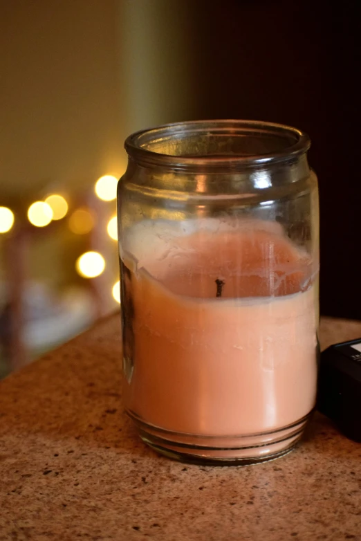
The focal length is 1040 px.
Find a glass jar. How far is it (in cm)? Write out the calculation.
Position in the image: (220, 289)
Edge pixels: (217, 120), (223, 461)
Apparent size = sqrt((223 - 217)**2 + (461 - 120)**2) = 341 px
Real size ~ 14.2 cm
Depth = focal length * real size / apparent size = 1040 * 14.2 / 341 = 43.3 cm
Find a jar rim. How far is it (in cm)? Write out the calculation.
Position in the image: (210, 129)
Edge pixels: (124, 146), (310, 142)
Apparent size = sqrt((310 - 124)**2 + (146 - 142)**2) = 186 px
Real size ~ 8.2 cm
Depth = focal length * real size / apparent size = 1040 * 8.2 / 186 = 45.8 cm
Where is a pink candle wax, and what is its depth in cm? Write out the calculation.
Position in the image: (220, 332)
Edge pixels: (205, 222), (238, 434)
Apparent size = sqrt((238 - 205)**2 + (434 - 222)**2) = 215 px
Real size ~ 8.9 cm
Depth = focal length * real size / apparent size = 1040 * 8.9 / 215 = 43.1 cm
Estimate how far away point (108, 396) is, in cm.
52.4
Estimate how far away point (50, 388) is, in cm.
53.5
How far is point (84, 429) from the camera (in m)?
0.488
